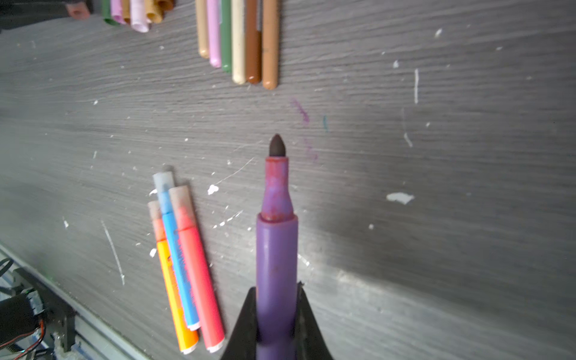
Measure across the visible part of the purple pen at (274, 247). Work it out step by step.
Physical size ≈ 1.4 cm
Opposite edges: (256, 247), (297, 247)
Apparent size = 297 - 256 = 41 px
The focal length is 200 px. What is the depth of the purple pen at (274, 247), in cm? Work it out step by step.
Distance from the camera = focal length · physical size / apparent size = 200 · 1.4 / 41 = 6.8 cm
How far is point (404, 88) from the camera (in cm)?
11.0
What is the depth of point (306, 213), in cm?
13.8
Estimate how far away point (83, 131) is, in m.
0.251
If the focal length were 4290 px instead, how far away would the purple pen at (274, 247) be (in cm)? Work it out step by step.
Distance from the camera = focal length · physical size / apparent size = 4290 · 1.4 / 41 = 146.5 cm
